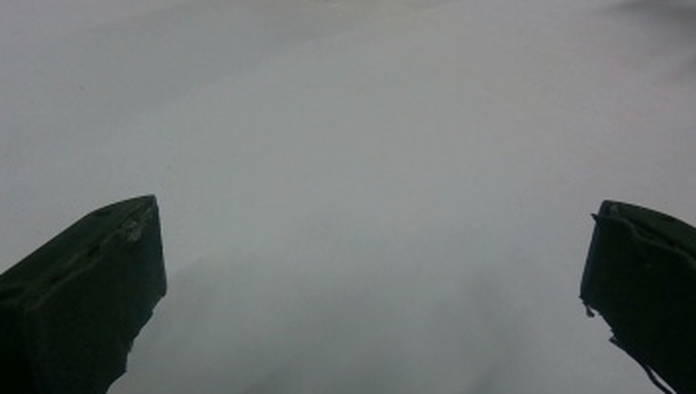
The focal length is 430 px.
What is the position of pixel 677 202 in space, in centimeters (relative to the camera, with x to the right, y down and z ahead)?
(14.7, 0.3, 19.4)

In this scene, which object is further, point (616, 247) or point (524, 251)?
point (524, 251)

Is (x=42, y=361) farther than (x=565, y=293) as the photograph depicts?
No

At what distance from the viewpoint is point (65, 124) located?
0.176m

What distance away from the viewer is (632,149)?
21.7cm

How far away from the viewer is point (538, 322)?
0.467 feet

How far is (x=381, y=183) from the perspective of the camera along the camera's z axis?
177 mm

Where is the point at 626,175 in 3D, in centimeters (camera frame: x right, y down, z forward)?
(13.0, -1.0, 20.2)

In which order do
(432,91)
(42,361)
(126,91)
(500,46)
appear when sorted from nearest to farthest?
(42,361), (126,91), (432,91), (500,46)

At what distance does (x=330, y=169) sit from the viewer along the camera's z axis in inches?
7.01

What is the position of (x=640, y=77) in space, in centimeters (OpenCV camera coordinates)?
(18.3, -7.5, 27.2)

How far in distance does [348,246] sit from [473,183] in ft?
0.219

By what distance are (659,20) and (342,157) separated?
0.321 metres

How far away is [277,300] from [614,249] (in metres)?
0.093

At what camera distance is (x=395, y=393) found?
12.0 centimetres

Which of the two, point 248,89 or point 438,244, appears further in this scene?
point 248,89

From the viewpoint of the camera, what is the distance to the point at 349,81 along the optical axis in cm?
22.6

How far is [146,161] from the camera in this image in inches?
6.57

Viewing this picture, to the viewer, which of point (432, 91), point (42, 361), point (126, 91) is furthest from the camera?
point (432, 91)

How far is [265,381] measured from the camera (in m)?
0.117

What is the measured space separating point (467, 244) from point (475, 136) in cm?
6.8

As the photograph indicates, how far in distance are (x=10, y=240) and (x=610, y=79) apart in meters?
0.315

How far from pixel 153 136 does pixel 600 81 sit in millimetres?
255
